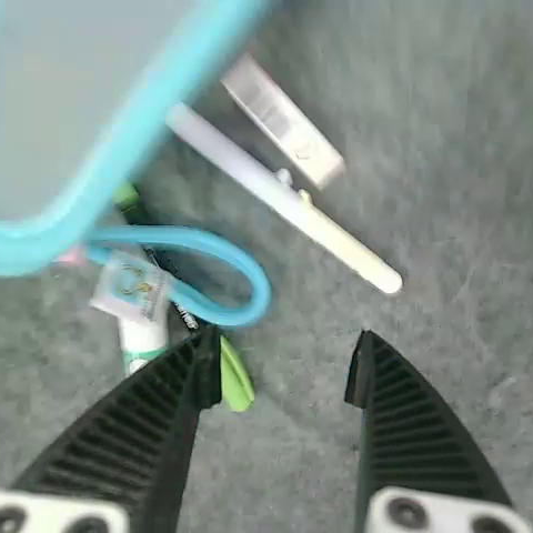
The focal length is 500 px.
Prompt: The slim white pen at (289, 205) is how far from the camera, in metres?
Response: I'd say 0.230 metres.

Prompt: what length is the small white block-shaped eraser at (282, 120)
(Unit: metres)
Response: That's around 0.066 metres.

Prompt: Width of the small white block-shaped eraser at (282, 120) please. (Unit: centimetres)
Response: About 1.8 centimetres.

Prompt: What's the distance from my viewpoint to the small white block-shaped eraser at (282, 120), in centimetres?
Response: Approximately 22.4 centimetres.

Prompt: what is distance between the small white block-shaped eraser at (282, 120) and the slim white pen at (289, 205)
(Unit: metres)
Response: Roughly 0.038 metres.

